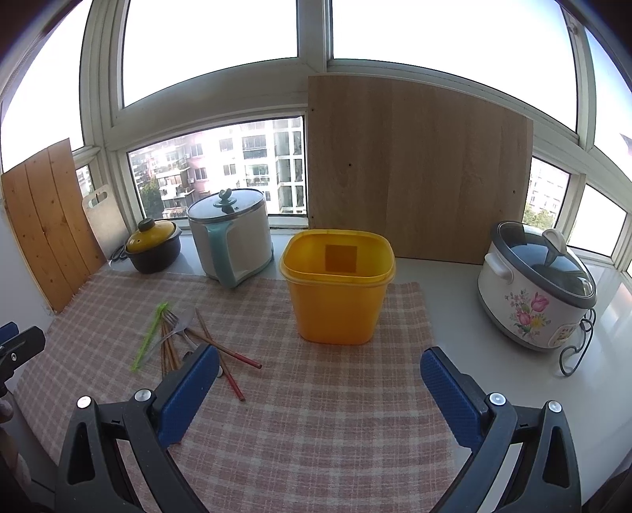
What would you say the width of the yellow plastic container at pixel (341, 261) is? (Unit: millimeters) 118
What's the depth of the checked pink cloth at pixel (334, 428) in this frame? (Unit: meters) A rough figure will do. 0.26
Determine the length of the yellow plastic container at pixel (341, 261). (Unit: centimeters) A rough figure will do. 17
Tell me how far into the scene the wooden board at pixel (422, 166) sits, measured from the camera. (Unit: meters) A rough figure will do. 0.45
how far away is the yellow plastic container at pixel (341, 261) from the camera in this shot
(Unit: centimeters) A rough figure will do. 38
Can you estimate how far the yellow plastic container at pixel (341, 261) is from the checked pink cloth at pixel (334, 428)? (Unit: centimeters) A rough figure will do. 25
